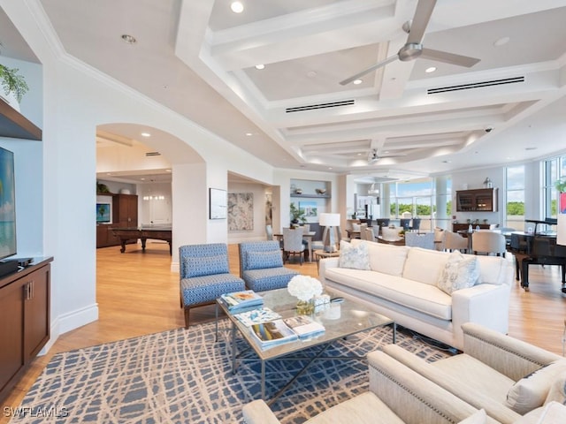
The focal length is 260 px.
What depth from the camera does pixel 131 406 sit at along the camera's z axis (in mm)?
1843

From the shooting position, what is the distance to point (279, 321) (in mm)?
2133

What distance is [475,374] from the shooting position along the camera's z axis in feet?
4.76

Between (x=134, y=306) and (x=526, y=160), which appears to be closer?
(x=134, y=306)

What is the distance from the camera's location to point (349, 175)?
11.0 m

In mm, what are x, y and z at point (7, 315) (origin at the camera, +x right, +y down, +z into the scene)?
(-1930, 728, 1848)

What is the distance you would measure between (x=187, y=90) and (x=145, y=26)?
1294mm

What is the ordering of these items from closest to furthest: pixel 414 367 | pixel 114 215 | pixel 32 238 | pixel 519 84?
1. pixel 414 367
2. pixel 32 238
3. pixel 519 84
4. pixel 114 215

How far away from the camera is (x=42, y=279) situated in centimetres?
238

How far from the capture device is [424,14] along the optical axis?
74.1 inches

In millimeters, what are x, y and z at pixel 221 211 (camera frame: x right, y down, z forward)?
(-1419, -10, 6086)

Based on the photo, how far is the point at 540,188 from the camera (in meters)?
8.08

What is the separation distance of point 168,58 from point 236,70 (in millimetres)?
780

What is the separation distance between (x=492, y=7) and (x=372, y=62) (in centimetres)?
130

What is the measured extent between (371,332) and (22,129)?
12.5 feet

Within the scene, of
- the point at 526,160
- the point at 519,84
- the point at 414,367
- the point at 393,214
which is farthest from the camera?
the point at 393,214

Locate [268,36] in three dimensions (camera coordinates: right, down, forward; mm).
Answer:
(-141, -1701, 2555)

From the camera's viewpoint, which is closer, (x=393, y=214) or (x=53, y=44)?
(x=53, y=44)

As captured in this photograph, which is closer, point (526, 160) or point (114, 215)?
point (526, 160)

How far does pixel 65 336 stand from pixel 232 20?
12.2ft

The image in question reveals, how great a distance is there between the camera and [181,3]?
2.08 meters

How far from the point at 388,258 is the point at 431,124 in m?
3.08

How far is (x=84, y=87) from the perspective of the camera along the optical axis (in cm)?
316
